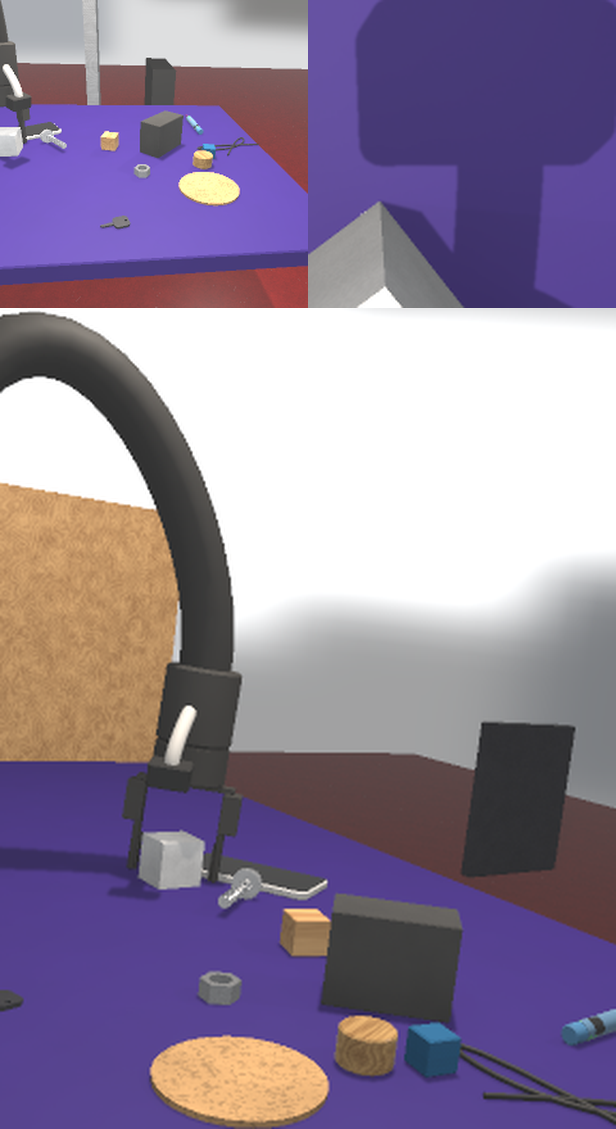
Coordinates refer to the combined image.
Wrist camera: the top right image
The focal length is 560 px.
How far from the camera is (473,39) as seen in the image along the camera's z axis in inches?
4.00

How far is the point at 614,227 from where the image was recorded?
110 millimetres

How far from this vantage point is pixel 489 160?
10.5 centimetres

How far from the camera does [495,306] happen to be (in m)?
0.109

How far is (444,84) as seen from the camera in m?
0.102

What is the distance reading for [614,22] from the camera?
10.5 cm
